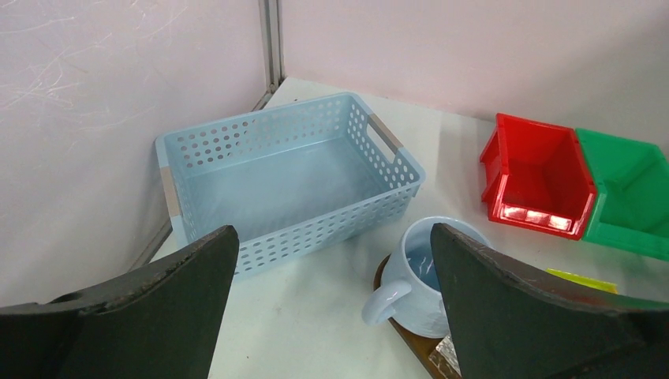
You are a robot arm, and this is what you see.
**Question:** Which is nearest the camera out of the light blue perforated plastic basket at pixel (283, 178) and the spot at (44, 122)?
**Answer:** spot at (44, 122)

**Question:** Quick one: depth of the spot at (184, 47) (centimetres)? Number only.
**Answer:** 45.0

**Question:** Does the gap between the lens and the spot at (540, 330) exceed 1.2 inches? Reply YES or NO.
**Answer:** YES

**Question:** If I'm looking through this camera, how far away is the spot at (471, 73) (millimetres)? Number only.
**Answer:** 619

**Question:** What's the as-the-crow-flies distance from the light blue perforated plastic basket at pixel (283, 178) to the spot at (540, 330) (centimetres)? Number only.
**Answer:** 46.8

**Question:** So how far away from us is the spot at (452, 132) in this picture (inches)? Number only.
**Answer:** 24.8

